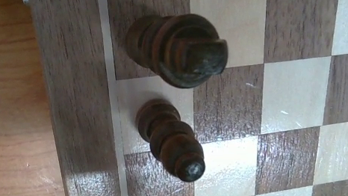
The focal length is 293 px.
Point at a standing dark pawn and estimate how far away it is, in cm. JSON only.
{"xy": [170, 145], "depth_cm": 8.4}
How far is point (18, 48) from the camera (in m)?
0.123
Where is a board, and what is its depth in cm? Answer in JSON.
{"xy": [68, 99], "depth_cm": 10.9}
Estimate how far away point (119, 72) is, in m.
0.109
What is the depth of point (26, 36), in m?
0.122
